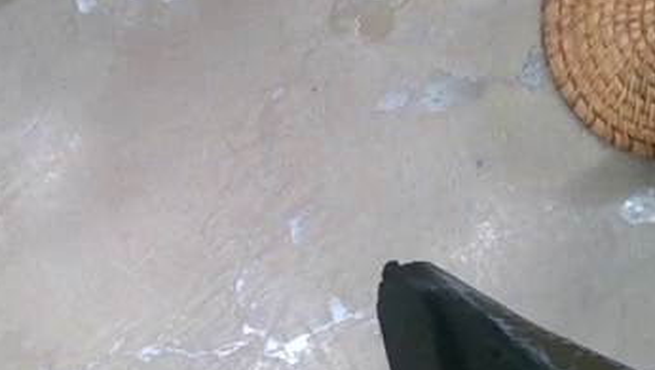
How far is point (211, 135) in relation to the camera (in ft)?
0.993

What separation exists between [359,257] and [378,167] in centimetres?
3.5

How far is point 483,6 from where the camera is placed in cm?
31.0

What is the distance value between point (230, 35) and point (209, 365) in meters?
0.128

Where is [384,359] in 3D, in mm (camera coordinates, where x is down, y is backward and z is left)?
(68, -330, -21)

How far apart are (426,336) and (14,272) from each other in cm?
21.7

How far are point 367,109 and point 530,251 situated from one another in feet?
0.279

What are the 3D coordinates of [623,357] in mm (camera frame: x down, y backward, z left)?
(67, -346, -114)

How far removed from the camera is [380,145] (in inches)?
12.35

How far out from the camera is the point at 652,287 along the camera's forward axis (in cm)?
34.2

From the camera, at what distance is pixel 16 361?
0.307 m

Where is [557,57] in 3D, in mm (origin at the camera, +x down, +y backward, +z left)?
(-47, -314, -83)

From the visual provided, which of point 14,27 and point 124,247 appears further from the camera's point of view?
point 124,247

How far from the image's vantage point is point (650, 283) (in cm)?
34.2

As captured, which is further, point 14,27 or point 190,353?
point 190,353

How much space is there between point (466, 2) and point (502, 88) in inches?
1.37

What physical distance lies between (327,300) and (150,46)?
0.118m

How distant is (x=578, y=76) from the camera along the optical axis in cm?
31.6

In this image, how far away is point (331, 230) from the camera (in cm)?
31.7

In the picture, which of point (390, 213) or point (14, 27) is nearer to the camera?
point (14, 27)

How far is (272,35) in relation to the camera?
0.299m
